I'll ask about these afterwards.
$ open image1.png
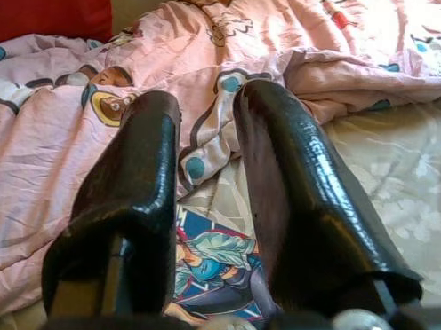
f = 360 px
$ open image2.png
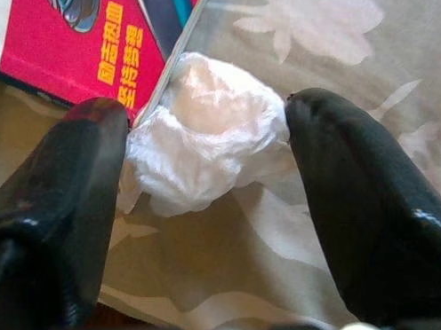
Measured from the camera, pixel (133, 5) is 0.111 meters away.
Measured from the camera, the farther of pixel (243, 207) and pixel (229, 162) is pixel (243, 207).
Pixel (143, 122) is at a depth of 0.104 meters.
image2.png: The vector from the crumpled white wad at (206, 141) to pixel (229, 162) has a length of 0.008 meters.
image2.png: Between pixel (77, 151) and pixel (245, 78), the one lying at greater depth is pixel (245, 78).
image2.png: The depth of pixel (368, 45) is 0.118 meters.
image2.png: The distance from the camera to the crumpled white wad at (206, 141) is 0.096 meters.
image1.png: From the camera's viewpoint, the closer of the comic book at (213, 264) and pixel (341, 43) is the comic book at (213, 264).
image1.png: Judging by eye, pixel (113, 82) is 0.588 meters from the camera.
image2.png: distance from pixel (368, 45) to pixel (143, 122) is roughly 0.078 meters
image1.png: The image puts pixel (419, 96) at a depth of 0.558 meters.
